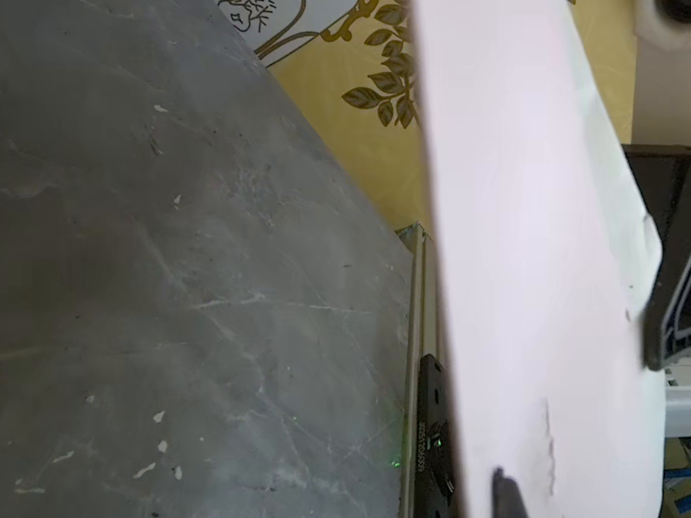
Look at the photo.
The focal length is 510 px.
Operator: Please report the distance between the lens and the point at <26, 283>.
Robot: 25.6 centimetres
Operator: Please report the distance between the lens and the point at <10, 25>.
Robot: 31.2 centimetres
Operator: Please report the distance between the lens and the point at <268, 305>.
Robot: 37.0 centimetres
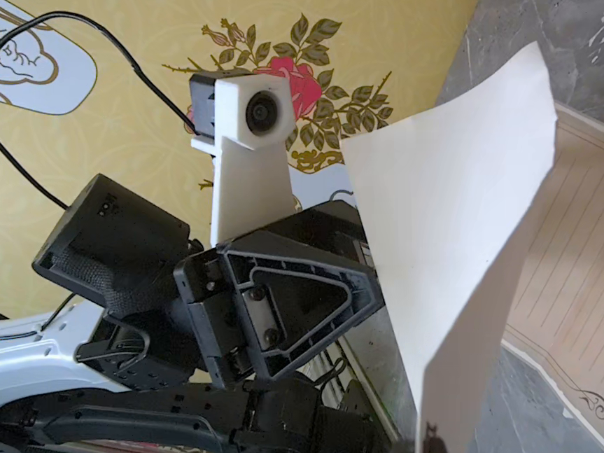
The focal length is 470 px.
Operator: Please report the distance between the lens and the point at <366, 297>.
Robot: 21.0 centimetres
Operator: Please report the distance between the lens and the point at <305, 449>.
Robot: 50.8 centimetres
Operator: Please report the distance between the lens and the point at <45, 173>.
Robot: 75.2 centimetres
